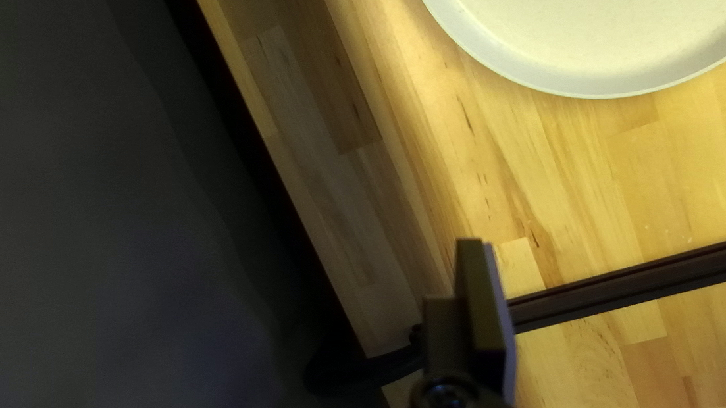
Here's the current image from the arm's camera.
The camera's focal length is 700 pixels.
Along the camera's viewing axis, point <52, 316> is four hundred fourteen millimetres out.
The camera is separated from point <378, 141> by four hundred ninety-six millimetres.
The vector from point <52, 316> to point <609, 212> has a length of three hundred fifty-six millimetres.
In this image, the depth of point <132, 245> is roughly four hundred ninety-five millimetres.
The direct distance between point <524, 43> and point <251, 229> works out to two hundred eighty-three millimetres.
